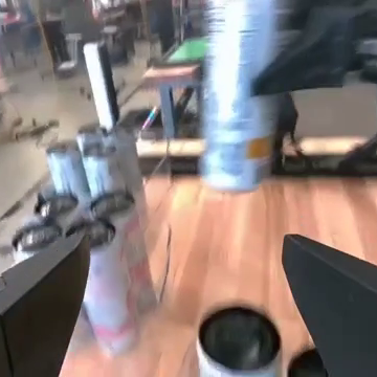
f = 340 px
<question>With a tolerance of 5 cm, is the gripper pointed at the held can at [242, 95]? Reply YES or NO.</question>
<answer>NO</answer>
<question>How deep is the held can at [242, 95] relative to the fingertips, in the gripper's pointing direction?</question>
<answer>I'd say 158 mm.</answer>
